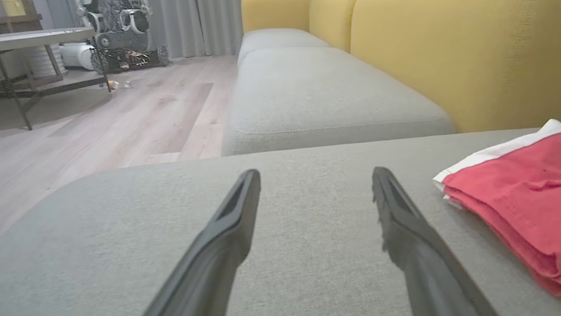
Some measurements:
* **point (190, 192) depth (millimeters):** 372
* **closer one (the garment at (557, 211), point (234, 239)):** point (234, 239)
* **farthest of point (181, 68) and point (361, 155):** point (181, 68)
